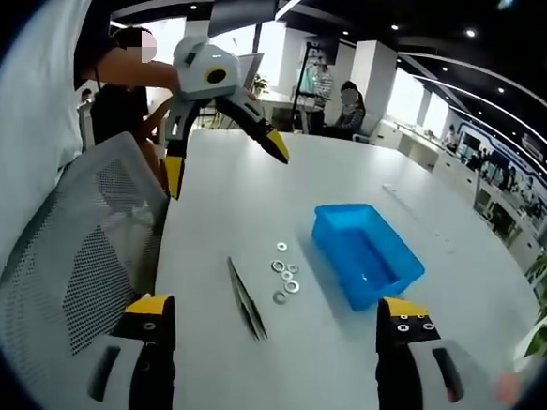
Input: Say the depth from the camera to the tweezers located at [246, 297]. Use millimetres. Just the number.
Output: 220
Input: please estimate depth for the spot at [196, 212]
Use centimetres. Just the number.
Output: 33.4
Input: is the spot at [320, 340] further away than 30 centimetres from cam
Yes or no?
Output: No
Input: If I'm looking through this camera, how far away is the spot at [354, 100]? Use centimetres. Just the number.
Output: 190.9
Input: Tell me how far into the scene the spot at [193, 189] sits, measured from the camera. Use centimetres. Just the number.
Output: 39.3
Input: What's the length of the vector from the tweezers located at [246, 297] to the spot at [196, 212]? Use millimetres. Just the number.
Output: 183
